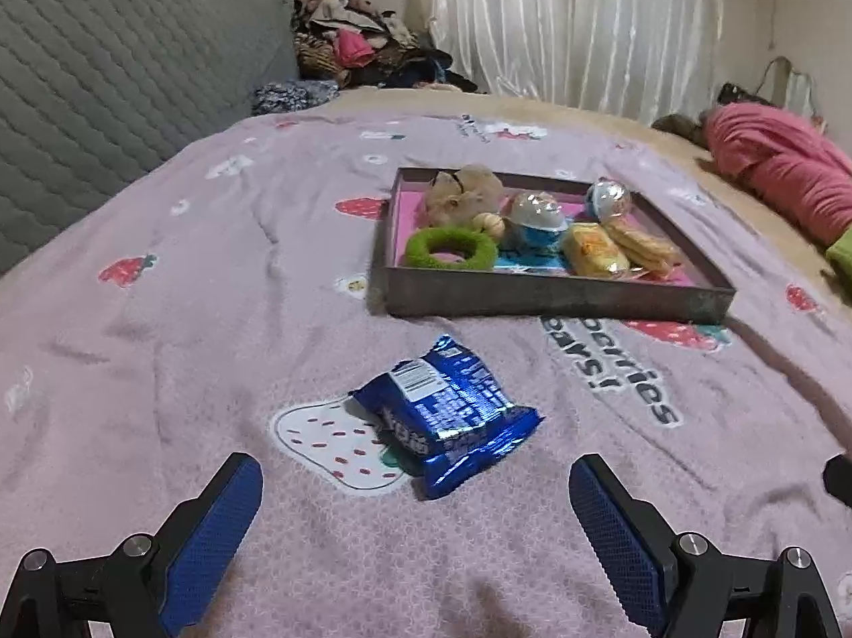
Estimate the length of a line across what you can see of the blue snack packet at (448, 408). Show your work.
Physical size ≈ 6.4 cm
Edge pixels: (412, 360), (490, 466)
Size in the image = √((490 - 412)² + (466 - 360)²) = 132 px
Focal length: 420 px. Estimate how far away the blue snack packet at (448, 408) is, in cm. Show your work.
Distance from the camera = focal length · physical size / size in the image = 420 · 6.4 / 132 = 20.4 cm
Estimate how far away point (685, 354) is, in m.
0.259
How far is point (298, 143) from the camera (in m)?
0.611
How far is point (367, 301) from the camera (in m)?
0.295
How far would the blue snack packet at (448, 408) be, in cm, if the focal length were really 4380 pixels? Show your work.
Distance from the camera = focal length · physical size / size in the image = 4380 · 6.4 / 132 = 212.4 cm
